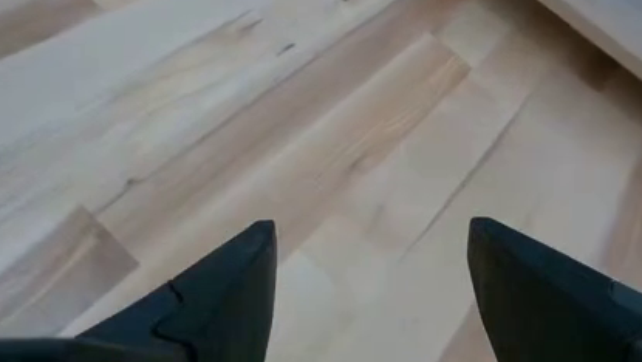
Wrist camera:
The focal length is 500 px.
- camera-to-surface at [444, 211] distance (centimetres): 29.1
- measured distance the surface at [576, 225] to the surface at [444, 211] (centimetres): 9.5
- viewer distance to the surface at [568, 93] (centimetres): 38.3
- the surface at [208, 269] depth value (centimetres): 8.1
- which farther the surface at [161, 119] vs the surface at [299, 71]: surface at [299, 71]
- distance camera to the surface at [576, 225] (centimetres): 31.7
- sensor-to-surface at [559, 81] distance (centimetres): 38.7
